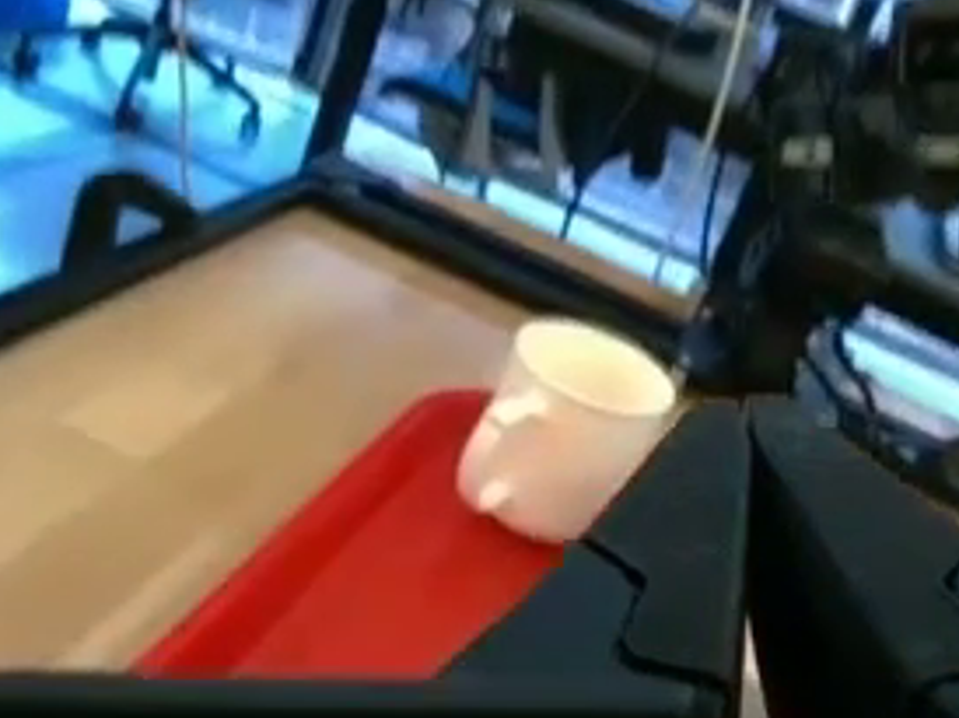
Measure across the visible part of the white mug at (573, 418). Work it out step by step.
True span ≈ 11.8 cm
Endpoints: (521, 533), (611, 335)
Span in pixels = √((611 − 521)² + (533 − 335)²) = 217 px
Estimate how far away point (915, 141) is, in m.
0.620
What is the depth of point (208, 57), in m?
3.666
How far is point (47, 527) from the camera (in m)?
0.473
